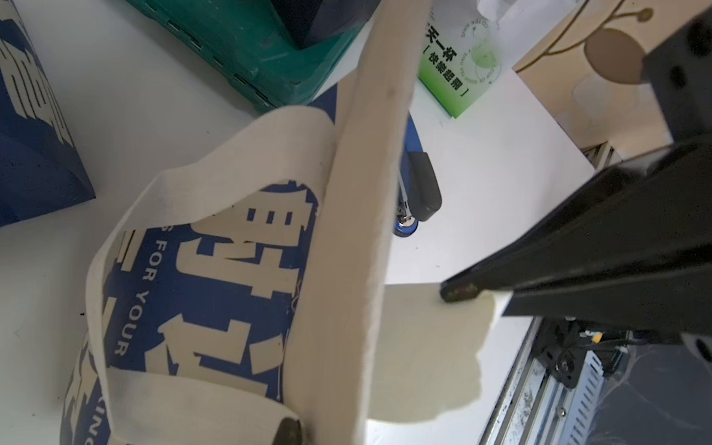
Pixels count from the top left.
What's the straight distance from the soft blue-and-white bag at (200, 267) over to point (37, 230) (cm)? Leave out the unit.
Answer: 18.7
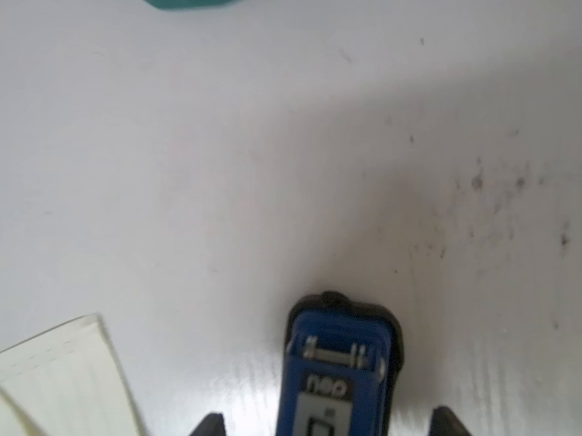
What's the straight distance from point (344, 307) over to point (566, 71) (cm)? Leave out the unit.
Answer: 9.9
